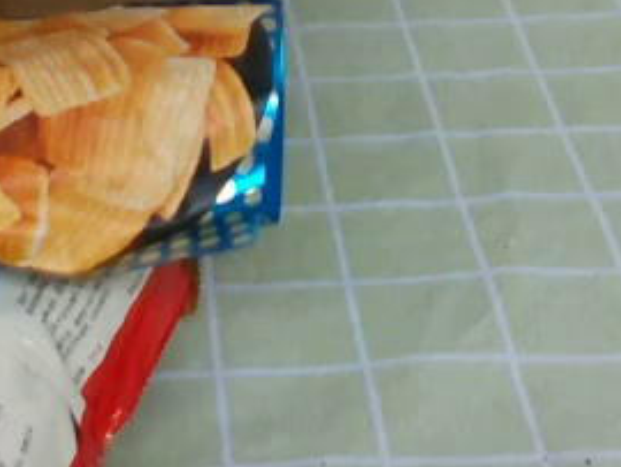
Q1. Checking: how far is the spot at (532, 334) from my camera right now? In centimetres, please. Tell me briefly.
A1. The range from the camera to the spot at (532, 334) is 49.2 cm.

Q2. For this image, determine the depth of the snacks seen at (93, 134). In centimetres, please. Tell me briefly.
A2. The snacks seen at (93, 134) is at a depth of 38.2 cm.

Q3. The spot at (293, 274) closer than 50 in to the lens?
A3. yes

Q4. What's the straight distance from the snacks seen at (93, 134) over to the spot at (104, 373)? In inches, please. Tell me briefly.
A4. The Euclidean distance from the snacks seen at (93, 134) to the spot at (104, 373) measures 2.7 in.

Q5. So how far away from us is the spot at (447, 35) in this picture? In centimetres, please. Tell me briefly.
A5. The depth of the spot at (447, 35) is 62.1 cm.

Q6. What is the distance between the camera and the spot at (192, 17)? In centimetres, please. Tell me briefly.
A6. In camera coordinates, the spot at (192, 17) has a depth of 41.6 cm.

